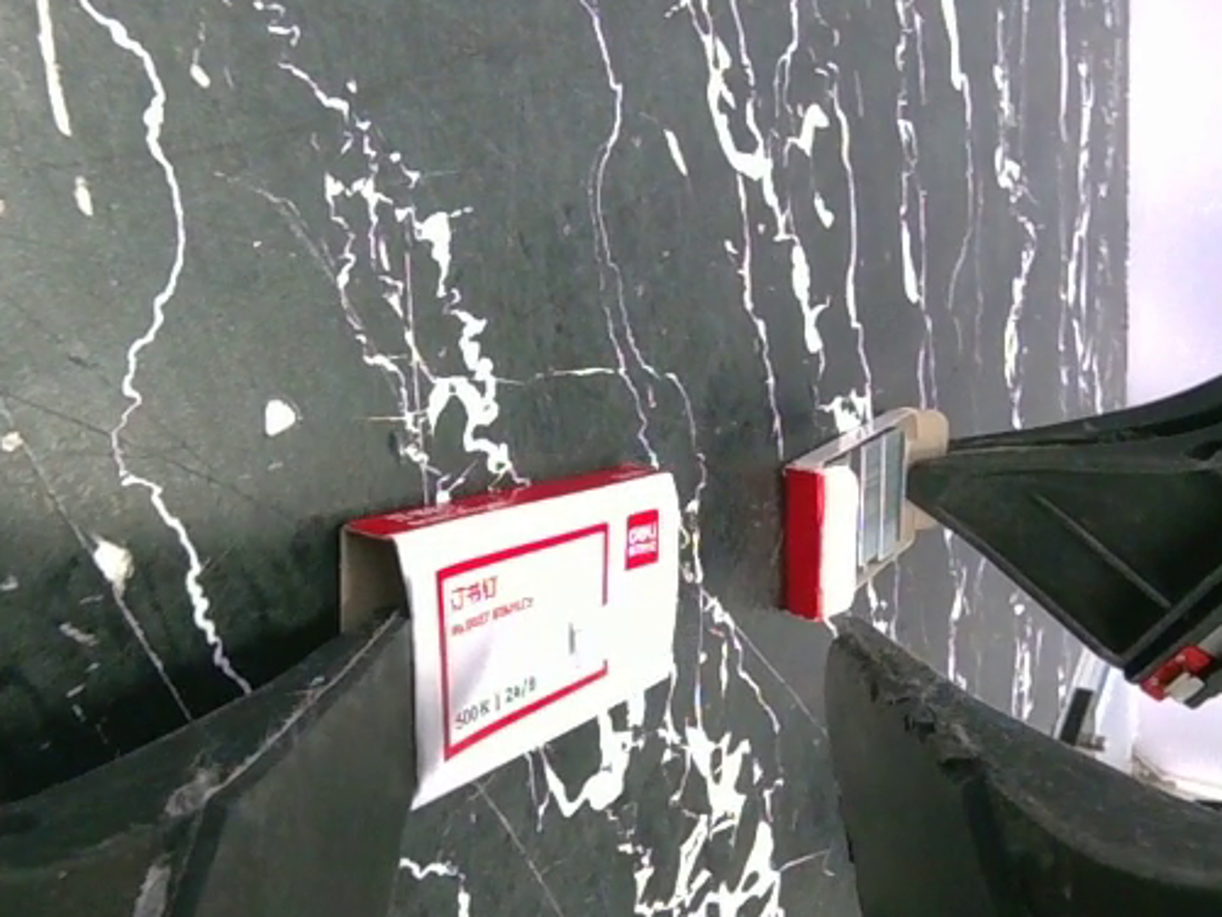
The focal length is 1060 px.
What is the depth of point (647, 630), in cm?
18.8
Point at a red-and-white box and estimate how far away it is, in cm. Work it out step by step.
Pixel: (528, 569)
Edge pixels: (496, 494), (545, 740)
Size in the image = sqrt((545 - 496)**2 + (740 - 494)**2) = 251 px
Physical size ~ 4.0 cm
Distance = focal length * physical size / size in the image = 1060 * 4.0 / 251 = 16.9 cm
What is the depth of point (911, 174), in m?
0.30
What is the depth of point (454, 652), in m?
0.15
